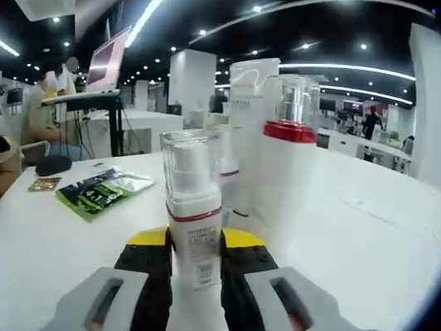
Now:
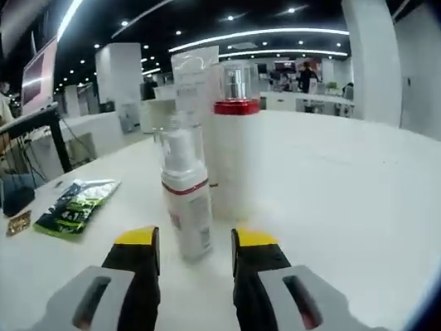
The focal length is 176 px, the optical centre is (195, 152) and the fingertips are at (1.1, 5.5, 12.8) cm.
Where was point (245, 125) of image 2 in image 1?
[293, 154]
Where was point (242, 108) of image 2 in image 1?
[294, 133]
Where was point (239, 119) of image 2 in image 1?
[288, 145]
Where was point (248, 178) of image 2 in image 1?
[280, 217]
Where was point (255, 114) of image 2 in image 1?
[307, 144]
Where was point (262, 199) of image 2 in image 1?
[291, 244]
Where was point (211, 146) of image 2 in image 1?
[252, 171]
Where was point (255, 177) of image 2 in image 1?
[289, 217]
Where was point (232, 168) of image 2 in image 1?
[266, 201]
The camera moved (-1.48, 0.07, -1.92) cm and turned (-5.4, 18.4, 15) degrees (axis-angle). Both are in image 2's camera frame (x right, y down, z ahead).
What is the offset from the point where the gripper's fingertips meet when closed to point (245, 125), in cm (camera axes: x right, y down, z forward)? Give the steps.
Same point in image 1: (293, 154)
Lens distortion: too large to triangulate
Estimated depth ~ 14.5 cm
Right of the camera ~ 4.3 cm
Down from the camera ~ -2.3 cm
Offset = (right, down, depth) - fingertips = (4.3, -2.3, 14.5) - (1.1, 5.5, 12.8) = (3.2, -7.8, 1.7) cm
Would closing now pinch that exact spot? no
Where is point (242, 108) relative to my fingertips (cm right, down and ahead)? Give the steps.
Same point in image 1: (294, 133)
Lens distortion: too large to triangulate
Estimated depth ~ 14.2 cm
Right of the camera ~ 3.9 cm
Down from the camera ~ -3.8 cm
Offset = (right, down, depth) - fingertips = (3.9, -3.8, 14.2) - (1.1, 5.5, 12.8) = (2.8, -9.3, 1.4) cm
Would closing now pinch that exact spot? no
